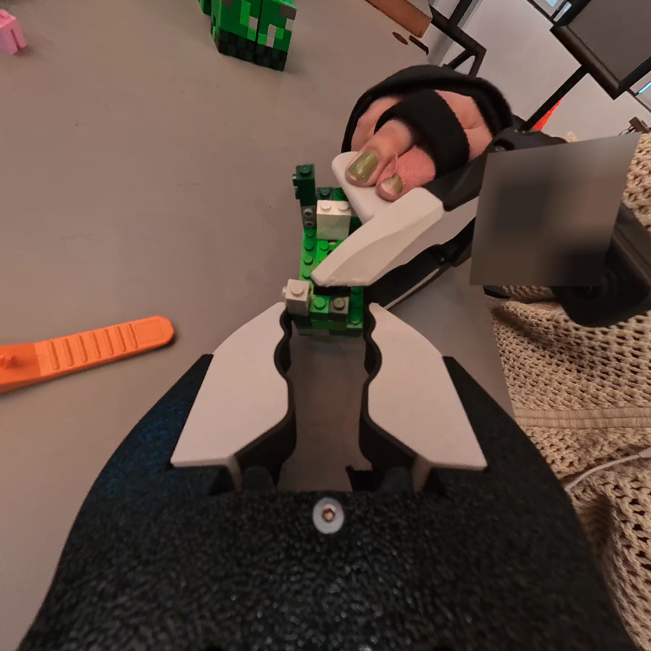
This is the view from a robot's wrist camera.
Prompt: How far away does point (x=242, y=435) sit from the point where this was shot?
[1] 46mm
[2] 68mm
Response: [2] 68mm

Prompt: Find the depth of the grey table at (x=141, y=176).
[1] 283mm
[2] 472mm
[3] 170mm
[4] 102mm
Response: [3] 170mm

Prompt: Depth estimate for the knitted beige fabric at (x=563, y=387), please.
[1] 251mm
[2] 460mm
Response: [1] 251mm

Prompt: Calculate the distance from the green block model at (x=253, y=32) to the green lego assembly at (x=312, y=246).
[1] 263mm
[2] 136mm
[3] 508mm
Response: [1] 263mm

Prompt: Let me know the depth of the orange brick separator at (x=88, y=352).
[1] 367mm
[2] 116mm
[3] 206mm
[4] 65mm
Response: [2] 116mm

